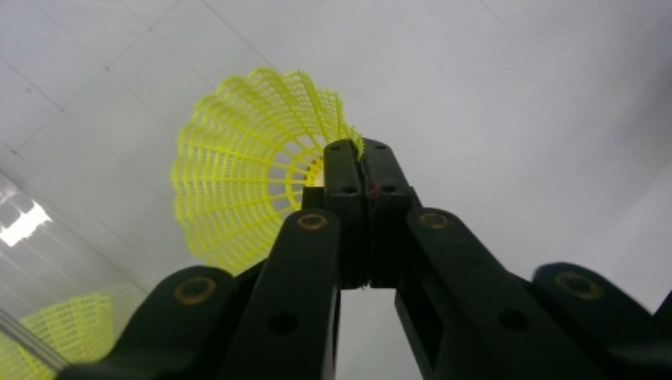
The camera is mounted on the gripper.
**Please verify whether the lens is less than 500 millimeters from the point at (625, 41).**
Yes.

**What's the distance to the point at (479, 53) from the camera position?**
Around 207 millimeters.

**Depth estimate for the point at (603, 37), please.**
Around 223 millimeters.

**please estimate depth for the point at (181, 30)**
Around 178 millimeters.

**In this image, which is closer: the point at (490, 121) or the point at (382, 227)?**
The point at (382, 227).

